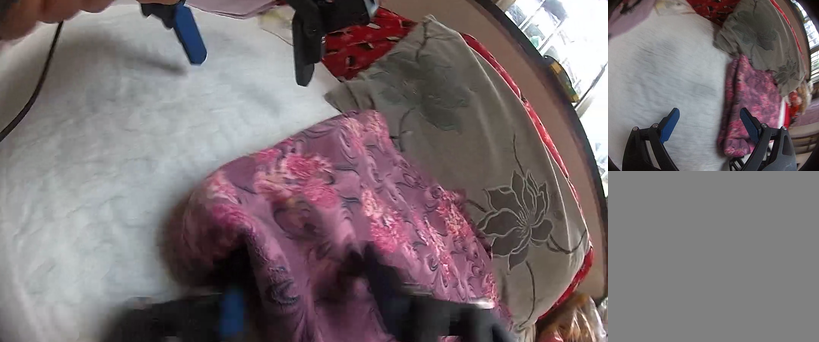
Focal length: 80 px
proximity winner the surface at (x=670, y=148) vs the grey flowered pillow located at (x=759, y=36) - The surface at (x=670, y=148).
depth reading for the surface at (x=734, y=81) - 17 cm.
the surface at (x=735, y=38)-the surface at (x=742, y=135) closer to camera - The surface at (x=742, y=135).
estimated depth of the surface at (x=737, y=137) - 13 cm.
farther one between the surface at (x=665, y=127) and the surface at (x=741, y=44) - The surface at (x=741, y=44).
